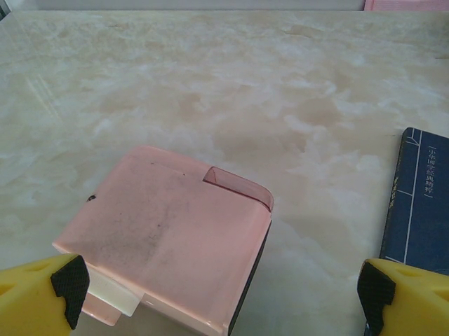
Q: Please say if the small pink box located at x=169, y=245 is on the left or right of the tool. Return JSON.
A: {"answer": "left"}
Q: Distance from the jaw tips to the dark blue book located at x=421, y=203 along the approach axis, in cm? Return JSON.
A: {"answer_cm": 7.4}
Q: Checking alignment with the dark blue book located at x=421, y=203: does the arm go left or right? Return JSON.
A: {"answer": "right"}
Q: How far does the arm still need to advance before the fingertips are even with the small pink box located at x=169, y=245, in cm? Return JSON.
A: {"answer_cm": 1.0}
